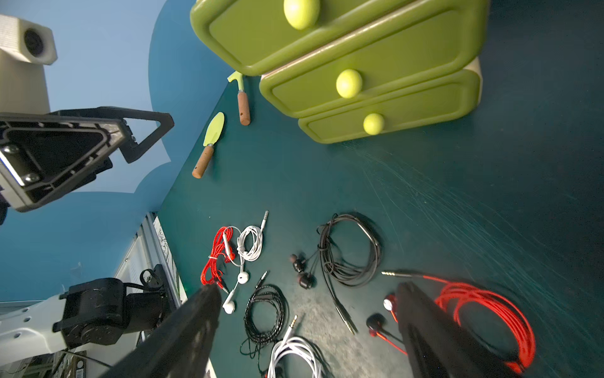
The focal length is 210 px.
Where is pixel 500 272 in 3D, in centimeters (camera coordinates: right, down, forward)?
(17.4, 7.6, 18.4)

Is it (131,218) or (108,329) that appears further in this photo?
(131,218)

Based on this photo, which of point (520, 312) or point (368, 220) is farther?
point (368, 220)

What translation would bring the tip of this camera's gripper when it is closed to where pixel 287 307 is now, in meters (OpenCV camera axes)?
(-0.020, 0.112, 0.193)

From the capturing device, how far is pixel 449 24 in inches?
5.80

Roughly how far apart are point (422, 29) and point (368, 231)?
0.187m

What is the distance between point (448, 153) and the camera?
237 mm

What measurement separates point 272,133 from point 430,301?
39.5 cm

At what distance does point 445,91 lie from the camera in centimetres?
20.3

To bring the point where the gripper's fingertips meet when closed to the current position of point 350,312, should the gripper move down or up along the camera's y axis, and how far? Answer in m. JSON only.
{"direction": "down", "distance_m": 0.090}

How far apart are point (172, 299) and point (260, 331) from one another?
263mm

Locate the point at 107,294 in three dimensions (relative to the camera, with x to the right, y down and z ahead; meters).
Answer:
(-0.331, 0.182, 0.361)

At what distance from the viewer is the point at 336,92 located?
0.224 m

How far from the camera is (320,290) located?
0.270m

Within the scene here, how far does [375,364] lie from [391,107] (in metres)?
0.248

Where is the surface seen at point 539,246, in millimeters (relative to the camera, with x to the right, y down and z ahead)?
(198, 52, 176)

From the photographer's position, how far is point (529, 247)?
17.9 centimetres

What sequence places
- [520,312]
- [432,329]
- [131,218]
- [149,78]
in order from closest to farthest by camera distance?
[432,329], [520,312], [149,78], [131,218]

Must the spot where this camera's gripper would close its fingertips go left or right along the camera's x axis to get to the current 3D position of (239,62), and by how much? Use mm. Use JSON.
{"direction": "left", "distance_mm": 60}

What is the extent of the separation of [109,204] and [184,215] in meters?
0.244

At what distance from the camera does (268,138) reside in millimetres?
439

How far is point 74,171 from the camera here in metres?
0.172

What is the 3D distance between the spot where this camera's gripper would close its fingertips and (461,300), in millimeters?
181

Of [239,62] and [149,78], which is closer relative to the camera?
[239,62]

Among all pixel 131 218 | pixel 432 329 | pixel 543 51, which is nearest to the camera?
pixel 432 329

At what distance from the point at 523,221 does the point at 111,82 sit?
2.466 feet

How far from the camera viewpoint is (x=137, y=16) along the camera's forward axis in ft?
1.569
